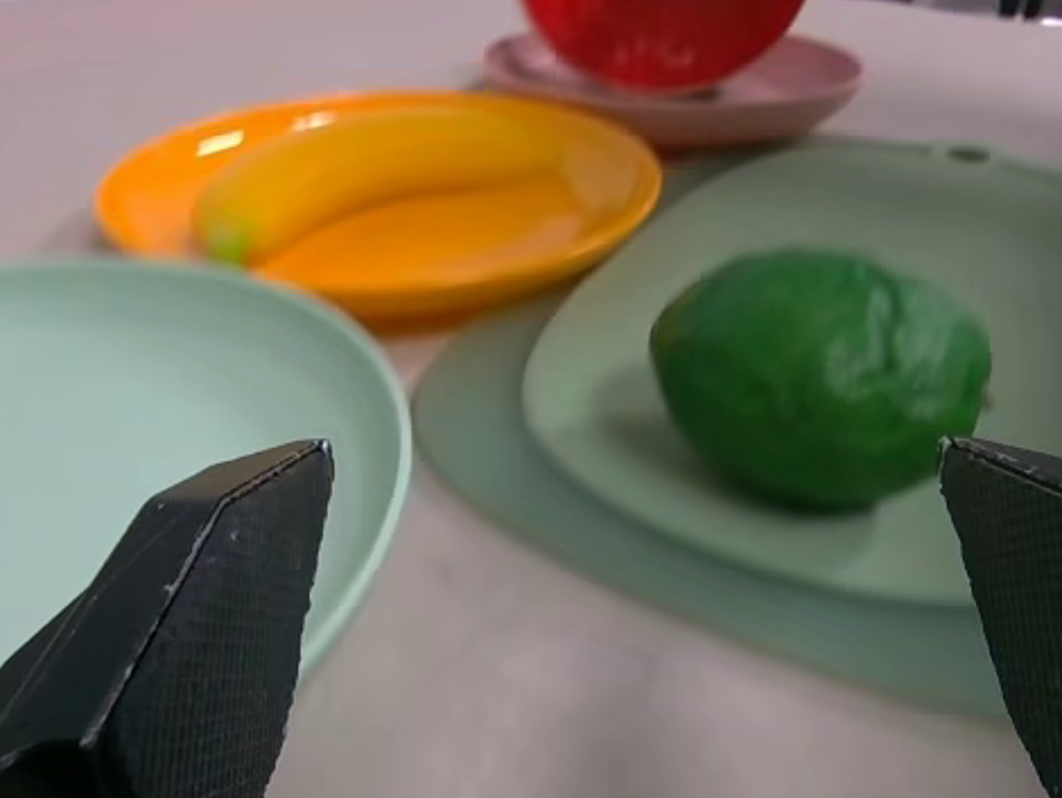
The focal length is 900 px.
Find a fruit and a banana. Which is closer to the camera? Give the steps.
Fruit: at (819, 371), depth ≈ 16.4 cm
Banana: at (326, 172), depth ≈ 33.5 cm
Compare the depths: 16.4 < 33.5
Closer to the camera: fruit
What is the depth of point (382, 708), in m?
0.149
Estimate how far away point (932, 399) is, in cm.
16.4
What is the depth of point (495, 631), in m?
0.164
